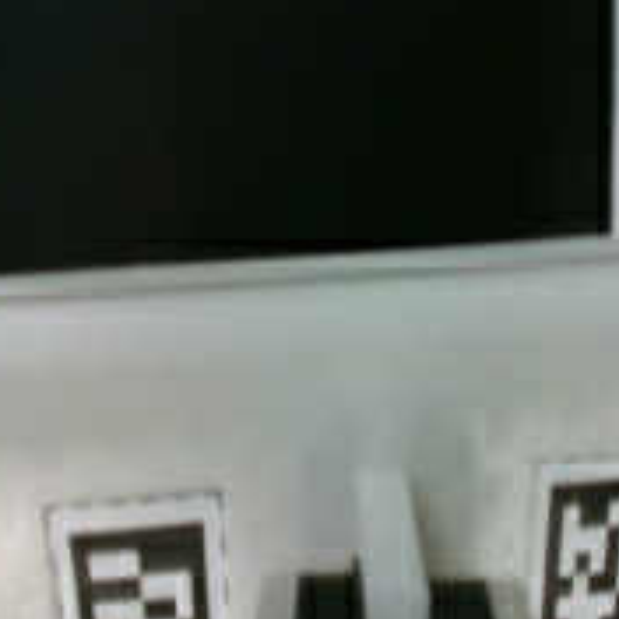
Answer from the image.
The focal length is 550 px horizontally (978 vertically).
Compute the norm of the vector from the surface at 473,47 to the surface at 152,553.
93 mm.
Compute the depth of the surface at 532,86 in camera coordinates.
127 mm.
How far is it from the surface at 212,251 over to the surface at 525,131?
75 mm.
